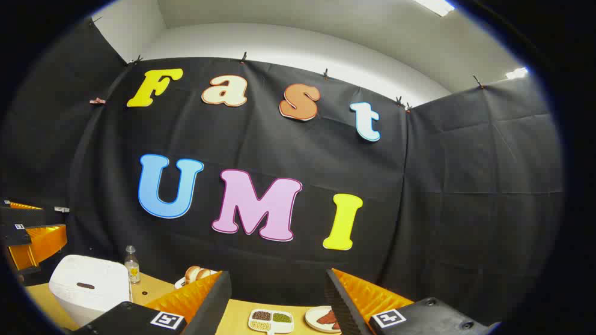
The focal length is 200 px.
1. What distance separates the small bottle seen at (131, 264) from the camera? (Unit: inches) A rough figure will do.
Maybe 17 in.
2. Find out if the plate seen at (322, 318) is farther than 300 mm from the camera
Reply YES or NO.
YES
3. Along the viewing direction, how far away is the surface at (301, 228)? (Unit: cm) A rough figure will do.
It's 81 cm away.
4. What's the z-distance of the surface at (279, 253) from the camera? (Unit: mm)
Estimated at 765 mm.
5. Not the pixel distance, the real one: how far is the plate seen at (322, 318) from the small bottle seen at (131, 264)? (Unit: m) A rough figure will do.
About 0.78 m apart.
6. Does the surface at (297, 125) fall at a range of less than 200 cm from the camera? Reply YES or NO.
YES
